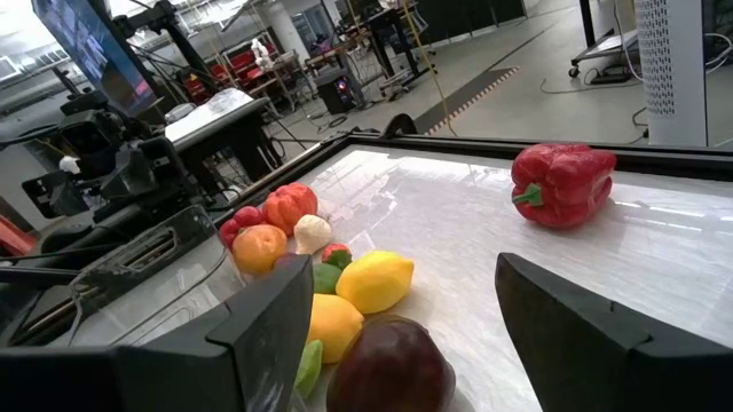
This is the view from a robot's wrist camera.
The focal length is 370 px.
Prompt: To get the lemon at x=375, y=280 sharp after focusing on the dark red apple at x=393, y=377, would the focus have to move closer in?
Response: No

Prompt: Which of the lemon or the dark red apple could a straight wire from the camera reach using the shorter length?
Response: The dark red apple

